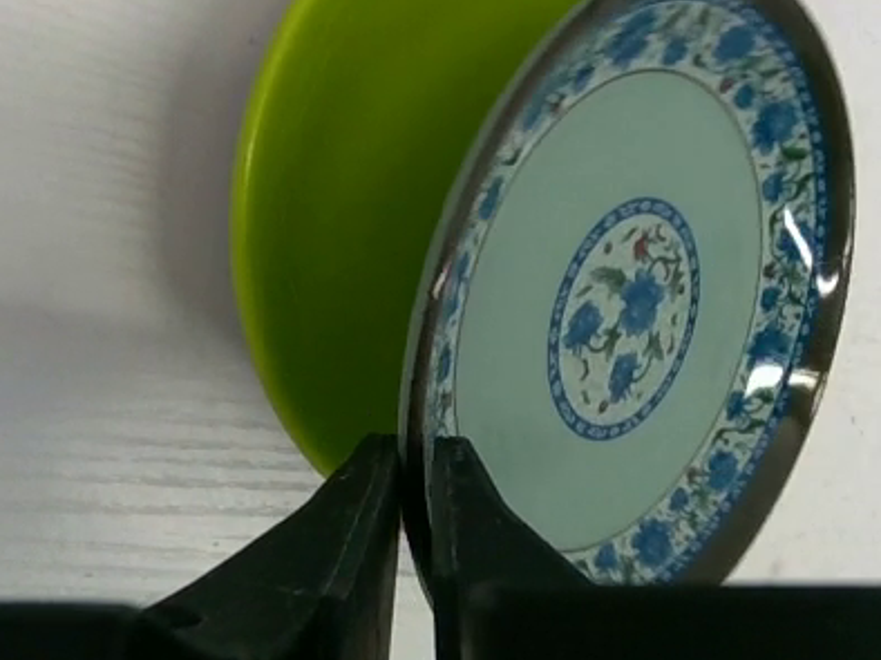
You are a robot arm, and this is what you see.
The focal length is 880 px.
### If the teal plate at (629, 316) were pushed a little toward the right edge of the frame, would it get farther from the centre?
yes

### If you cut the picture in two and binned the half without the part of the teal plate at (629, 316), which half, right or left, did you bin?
left

